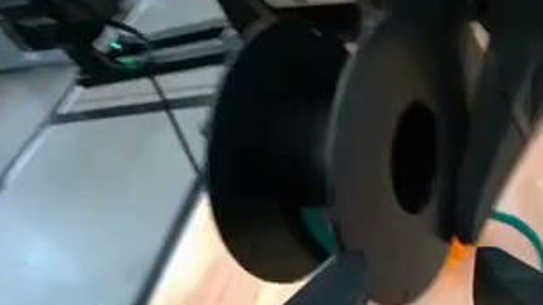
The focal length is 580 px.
Need depth of the point at 61,234 from the camera. No need to be exact. -> Looks like 78 inches.
what depth is the point at 501,87 at
No need to be exact. -> It's roughly 6 inches from the lens.
For the log: distance between the point at 86,123 and the point at 252,215? No need to be exact. -> ~97 inches
